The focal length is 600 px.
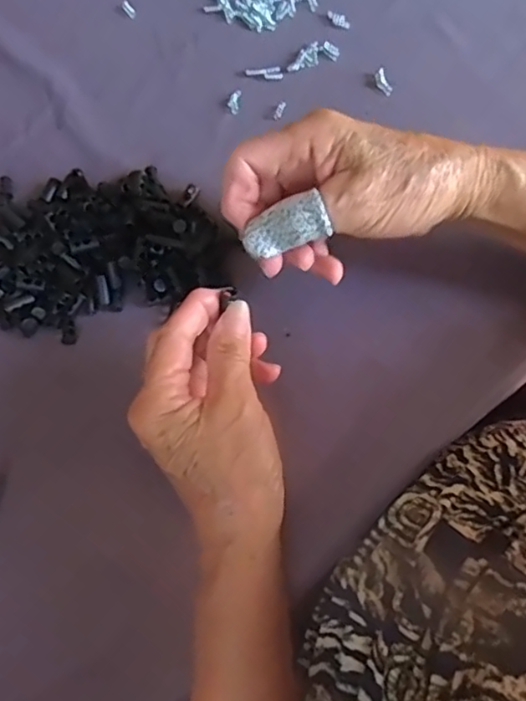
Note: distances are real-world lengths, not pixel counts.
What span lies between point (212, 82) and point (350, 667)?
394 millimetres

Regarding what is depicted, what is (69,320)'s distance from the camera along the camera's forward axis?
373 mm

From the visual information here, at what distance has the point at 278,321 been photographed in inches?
14.49

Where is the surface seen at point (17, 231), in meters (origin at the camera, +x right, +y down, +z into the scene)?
(-0.158, -0.076, 0.391)

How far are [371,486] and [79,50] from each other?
37.8cm

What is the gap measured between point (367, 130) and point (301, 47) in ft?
0.646

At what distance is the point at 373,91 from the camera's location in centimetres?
43.6

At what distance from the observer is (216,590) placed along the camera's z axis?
266 mm

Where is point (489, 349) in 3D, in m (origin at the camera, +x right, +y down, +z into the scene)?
(0.135, 0.000, 0.357)

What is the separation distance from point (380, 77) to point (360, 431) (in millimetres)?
254

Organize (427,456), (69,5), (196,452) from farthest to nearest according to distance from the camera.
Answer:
(69,5)
(427,456)
(196,452)

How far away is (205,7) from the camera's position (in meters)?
0.472

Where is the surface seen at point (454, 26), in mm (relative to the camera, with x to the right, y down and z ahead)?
(141, -238, 452)

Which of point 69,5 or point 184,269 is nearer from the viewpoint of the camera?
point 184,269

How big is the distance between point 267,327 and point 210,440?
112 millimetres

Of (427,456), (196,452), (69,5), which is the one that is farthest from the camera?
(69,5)

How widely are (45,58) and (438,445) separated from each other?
0.391 meters

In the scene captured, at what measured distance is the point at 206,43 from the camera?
1.502 feet

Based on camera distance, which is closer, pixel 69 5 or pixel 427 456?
pixel 427 456

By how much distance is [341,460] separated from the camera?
35.9 centimetres

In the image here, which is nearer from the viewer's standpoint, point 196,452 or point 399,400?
point 196,452

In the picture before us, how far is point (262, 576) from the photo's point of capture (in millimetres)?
271

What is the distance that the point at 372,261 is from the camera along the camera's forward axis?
363 mm
